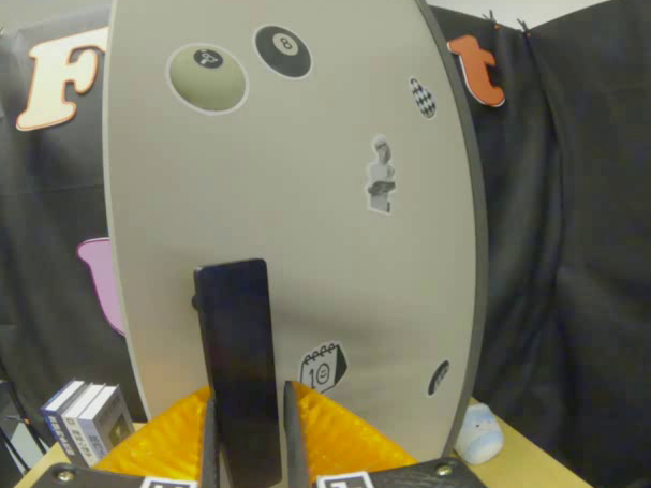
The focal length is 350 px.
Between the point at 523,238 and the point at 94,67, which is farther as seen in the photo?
the point at 523,238

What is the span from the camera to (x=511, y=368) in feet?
3.186

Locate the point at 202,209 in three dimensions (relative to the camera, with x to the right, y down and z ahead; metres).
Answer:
(-0.053, -0.017, 0.146)

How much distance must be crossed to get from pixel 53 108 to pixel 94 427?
75.5 centimetres

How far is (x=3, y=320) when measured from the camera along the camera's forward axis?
532 millimetres

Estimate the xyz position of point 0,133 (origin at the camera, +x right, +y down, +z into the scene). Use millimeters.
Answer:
(-737, -314, 517)

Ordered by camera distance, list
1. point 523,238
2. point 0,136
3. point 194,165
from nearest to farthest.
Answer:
point 194,165 < point 0,136 < point 523,238

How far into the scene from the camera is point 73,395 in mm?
460

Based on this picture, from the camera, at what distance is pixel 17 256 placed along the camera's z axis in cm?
56.0

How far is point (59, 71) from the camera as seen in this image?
53.1 centimetres

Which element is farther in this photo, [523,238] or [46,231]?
[523,238]

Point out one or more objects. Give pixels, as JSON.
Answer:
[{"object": "table", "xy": [538, 483]}, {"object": "pale cabinet door", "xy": [291, 204]}]

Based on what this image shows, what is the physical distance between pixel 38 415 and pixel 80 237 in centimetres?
56.7

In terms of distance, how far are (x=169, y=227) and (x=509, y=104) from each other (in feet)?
3.388

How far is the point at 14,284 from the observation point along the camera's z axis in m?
0.555

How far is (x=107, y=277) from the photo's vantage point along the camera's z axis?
632mm

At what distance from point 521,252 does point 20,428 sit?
147.9 centimetres

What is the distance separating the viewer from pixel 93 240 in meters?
0.618
